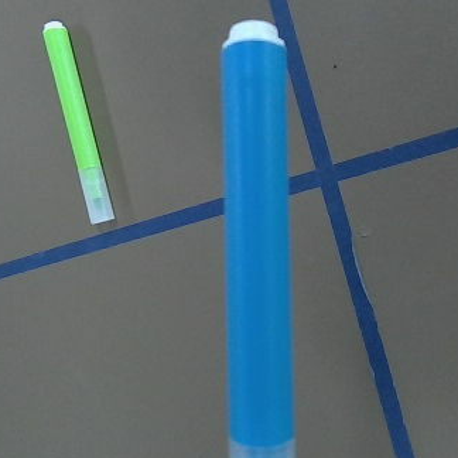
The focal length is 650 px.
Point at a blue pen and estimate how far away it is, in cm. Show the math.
Position in the image: (259, 298)
Opposite edges: (227, 276), (288, 275)
Size in the image = √((288 - 227)² + (276 - 275)²) = 61 px
True size ≈ 1.4 cm
Depth = focal length · true size / size in the image = 650 · 1.4 / 61 = 14.9 cm
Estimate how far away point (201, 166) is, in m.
0.40
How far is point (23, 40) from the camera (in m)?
0.44
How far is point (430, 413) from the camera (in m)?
0.35
